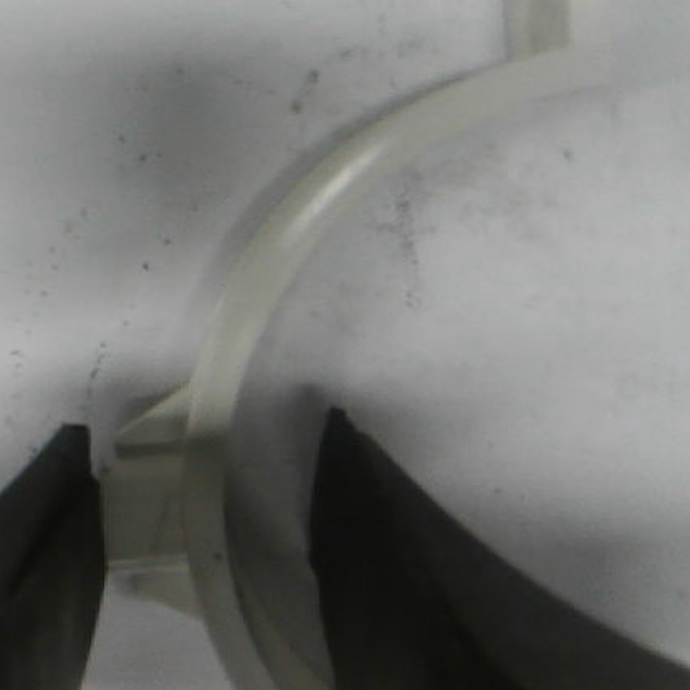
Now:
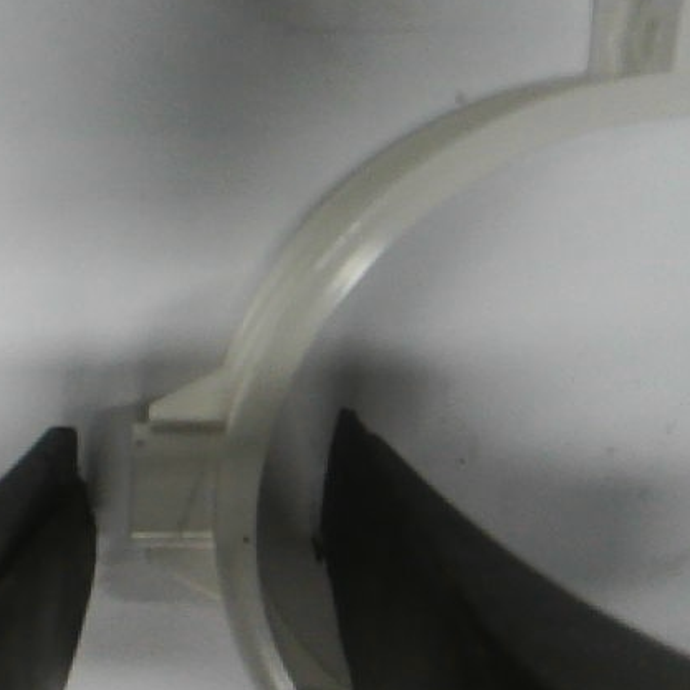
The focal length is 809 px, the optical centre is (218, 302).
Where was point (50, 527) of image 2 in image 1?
on the gripper
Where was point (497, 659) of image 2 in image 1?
on the gripper
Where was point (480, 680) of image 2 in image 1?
on the gripper
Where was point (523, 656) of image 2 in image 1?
on the gripper
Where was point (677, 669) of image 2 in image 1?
on the gripper
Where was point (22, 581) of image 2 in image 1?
on the gripper
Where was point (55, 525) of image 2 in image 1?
on the gripper
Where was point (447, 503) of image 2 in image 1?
on the gripper
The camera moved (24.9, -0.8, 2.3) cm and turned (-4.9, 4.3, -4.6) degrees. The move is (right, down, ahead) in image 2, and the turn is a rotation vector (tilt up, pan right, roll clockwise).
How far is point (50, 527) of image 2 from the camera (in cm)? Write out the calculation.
Match in image 1: it moves with the camera, so can't triangulate
Depth by eye ~ 9.8 cm
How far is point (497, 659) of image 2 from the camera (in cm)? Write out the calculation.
Match in image 1: it moves with the camera, so can't triangulate
Depth by eye ~ 7.0 cm
